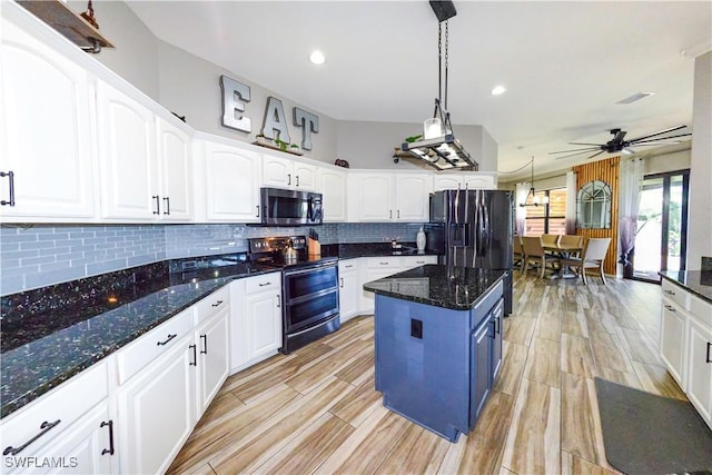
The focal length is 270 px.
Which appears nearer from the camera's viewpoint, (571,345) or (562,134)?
(571,345)

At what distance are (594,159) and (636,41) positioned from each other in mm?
5398

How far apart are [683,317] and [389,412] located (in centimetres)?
222

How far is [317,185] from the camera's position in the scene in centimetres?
343

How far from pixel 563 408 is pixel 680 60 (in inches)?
136

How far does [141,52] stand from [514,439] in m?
3.80

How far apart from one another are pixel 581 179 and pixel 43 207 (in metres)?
9.29

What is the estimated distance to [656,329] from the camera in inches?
128

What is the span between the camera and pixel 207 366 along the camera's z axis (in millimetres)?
1835

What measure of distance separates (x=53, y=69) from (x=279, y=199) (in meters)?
1.83

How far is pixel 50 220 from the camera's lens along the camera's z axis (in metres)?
1.16

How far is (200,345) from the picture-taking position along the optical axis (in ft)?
5.70

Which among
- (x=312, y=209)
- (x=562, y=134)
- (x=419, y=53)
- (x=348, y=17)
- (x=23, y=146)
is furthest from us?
(x=562, y=134)

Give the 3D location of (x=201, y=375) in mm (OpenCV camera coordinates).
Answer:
(-985, 881, 1753)

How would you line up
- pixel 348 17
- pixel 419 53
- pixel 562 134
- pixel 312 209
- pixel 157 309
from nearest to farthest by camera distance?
pixel 157 309 < pixel 348 17 < pixel 419 53 < pixel 312 209 < pixel 562 134

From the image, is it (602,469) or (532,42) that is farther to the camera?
(532,42)

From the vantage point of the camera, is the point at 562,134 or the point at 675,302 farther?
the point at 562,134

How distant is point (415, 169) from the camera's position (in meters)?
4.32

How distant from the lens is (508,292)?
381 cm

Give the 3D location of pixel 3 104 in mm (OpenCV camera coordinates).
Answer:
(-1282, -486, 999)

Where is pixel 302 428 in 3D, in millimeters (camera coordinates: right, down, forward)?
(-352, 1249, 1790)

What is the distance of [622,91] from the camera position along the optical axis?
10.8 ft

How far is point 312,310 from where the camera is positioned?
2.94 metres
